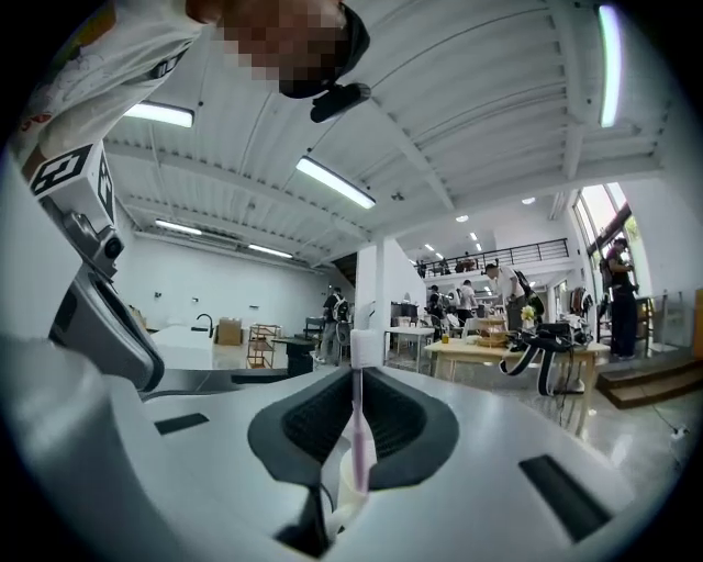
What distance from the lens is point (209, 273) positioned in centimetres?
396.7

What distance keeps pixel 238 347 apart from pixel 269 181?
3.903 meters

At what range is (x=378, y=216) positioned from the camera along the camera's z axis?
3191 mm

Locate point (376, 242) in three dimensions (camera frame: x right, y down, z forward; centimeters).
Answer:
(50.4, -89.8, 355.8)

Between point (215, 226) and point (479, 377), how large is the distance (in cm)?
584.1

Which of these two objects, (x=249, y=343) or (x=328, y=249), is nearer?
(x=249, y=343)

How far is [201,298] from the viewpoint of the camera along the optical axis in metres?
3.798

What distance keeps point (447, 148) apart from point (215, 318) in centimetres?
632.1

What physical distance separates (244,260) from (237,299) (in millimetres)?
1196

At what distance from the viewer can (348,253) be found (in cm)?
434.1

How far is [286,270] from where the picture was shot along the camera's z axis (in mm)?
5183

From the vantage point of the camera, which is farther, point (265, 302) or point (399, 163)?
point (265, 302)

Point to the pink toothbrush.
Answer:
(357,423)

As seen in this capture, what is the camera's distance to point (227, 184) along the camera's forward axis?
1979 millimetres

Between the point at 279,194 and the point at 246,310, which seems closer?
the point at 279,194

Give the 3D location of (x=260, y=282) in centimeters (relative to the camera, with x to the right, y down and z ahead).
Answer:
(-288.4, -0.7, 479.4)

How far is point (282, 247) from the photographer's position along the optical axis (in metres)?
4.364

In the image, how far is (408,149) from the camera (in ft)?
5.006
